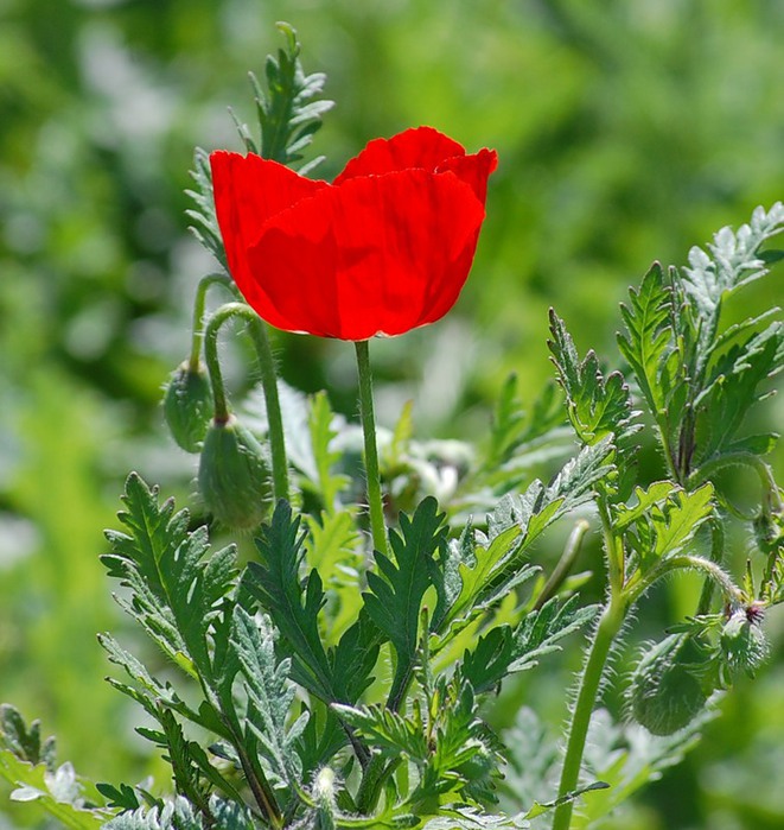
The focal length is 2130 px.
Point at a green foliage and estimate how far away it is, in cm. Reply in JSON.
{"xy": [405, 587], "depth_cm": 46.2}
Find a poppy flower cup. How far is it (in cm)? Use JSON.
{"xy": [355, 234], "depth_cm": 46.8}
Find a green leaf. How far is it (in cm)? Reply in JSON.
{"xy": [170, 576], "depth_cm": 46.7}
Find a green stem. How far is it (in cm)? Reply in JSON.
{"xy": [371, 447], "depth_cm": 47.4}
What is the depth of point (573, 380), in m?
0.464
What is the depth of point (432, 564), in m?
0.463
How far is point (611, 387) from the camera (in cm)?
46.2
